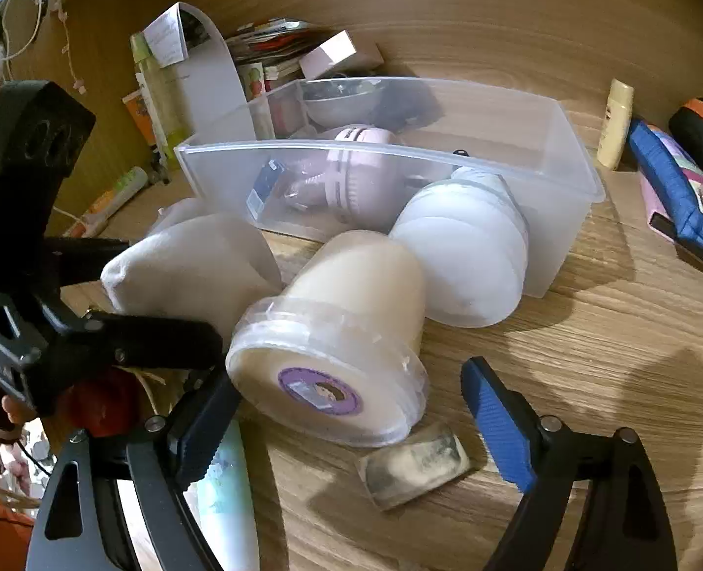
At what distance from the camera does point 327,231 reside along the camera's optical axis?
0.618 ft

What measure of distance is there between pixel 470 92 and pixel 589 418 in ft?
0.809

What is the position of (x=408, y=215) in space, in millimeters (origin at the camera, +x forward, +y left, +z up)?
(124, -24, 29)

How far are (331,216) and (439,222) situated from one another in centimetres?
7.9

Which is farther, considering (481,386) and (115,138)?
(115,138)

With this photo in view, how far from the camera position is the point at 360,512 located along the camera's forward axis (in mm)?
95

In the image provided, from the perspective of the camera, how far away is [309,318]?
0.249ft

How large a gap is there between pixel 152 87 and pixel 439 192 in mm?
396

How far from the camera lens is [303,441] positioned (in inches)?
4.68

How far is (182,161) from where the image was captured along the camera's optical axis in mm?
184

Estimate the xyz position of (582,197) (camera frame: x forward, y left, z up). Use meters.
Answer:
(0.091, -0.091, 0.034)

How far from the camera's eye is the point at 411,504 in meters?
0.095

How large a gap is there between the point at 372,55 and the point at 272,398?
1.170 ft

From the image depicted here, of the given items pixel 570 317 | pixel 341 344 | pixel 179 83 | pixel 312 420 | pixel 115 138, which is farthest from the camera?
pixel 115 138

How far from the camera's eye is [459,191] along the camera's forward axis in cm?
11.4

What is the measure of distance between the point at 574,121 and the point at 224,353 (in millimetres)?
406

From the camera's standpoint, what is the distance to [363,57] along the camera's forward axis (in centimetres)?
26.5

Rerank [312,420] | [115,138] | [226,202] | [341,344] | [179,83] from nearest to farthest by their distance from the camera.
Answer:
[341,344], [312,420], [226,202], [179,83], [115,138]

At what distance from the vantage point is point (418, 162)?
0.119m

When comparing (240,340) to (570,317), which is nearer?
(240,340)

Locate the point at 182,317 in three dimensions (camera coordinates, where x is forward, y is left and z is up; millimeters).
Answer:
(101, 63, -12)

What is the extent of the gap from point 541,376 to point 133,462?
0.159 m

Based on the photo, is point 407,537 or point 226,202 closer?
point 407,537
